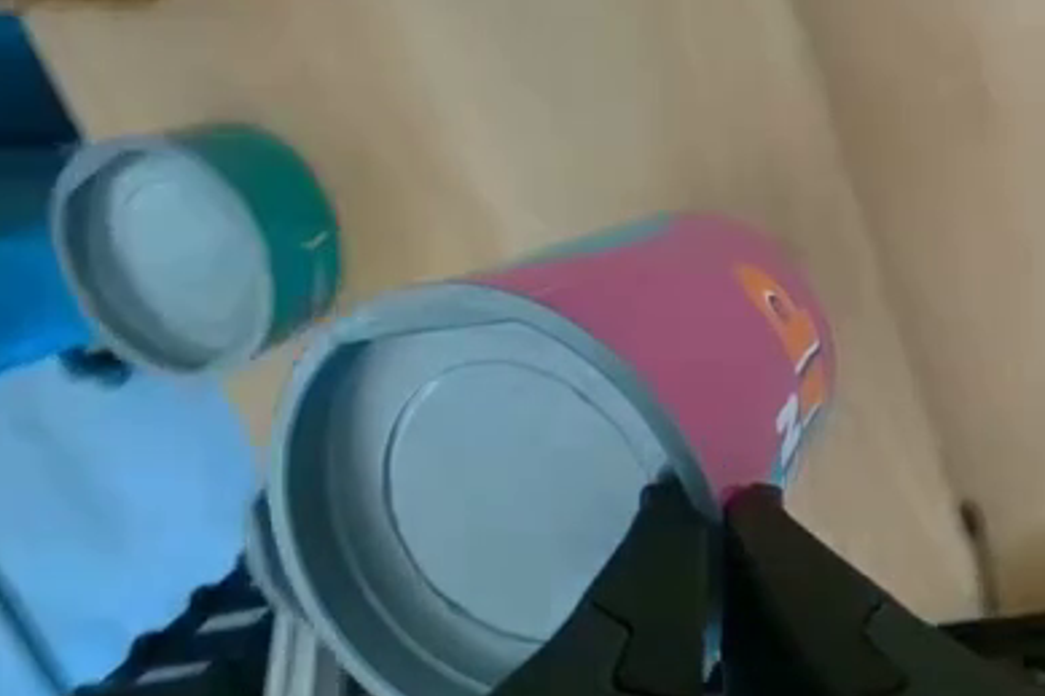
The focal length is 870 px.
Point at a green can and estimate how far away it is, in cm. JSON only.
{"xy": [181, 251], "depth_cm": 22.4}
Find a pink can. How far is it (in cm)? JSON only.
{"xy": [638, 372], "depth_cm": 9.6}
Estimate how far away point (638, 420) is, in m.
0.104
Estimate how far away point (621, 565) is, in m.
0.077
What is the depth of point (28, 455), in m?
1.480
